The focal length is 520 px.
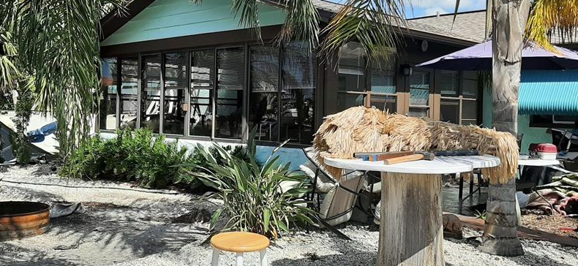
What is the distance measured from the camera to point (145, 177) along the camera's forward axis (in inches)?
382

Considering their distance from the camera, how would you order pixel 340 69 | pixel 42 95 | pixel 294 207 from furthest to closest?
pixel 340 69 → pixel 294 207 → pixel 42 95

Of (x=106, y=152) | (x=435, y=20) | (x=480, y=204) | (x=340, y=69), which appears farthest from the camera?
(x=435, y=20)

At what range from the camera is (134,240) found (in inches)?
222

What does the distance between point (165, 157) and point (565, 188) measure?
6336mm

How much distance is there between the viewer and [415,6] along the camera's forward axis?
5.49 m

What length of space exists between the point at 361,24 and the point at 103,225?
3957mm

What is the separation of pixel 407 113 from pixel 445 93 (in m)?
1.40

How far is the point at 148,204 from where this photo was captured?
791 centimetres

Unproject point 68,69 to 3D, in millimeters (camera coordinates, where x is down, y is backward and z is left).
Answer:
(-574, -4578, 1978)

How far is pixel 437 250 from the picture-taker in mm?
3568

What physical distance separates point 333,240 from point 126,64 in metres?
8.65

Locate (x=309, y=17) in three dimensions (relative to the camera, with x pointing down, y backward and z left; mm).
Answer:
(-1140, -5118, -196)

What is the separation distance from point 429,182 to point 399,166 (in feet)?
2.05

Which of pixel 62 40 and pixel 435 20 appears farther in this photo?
pixel 435 20

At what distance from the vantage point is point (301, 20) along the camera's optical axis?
16.9ft

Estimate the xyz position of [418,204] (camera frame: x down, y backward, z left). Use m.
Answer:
(0.47, -3.48, -0.85)

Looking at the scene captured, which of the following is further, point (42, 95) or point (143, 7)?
point (143, 7)

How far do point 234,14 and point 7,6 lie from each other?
203 inches

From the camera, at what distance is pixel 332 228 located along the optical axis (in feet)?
17.5

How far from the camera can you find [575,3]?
8.47 metres

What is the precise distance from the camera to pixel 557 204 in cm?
673

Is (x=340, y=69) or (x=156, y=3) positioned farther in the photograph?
(x=156, y=3)
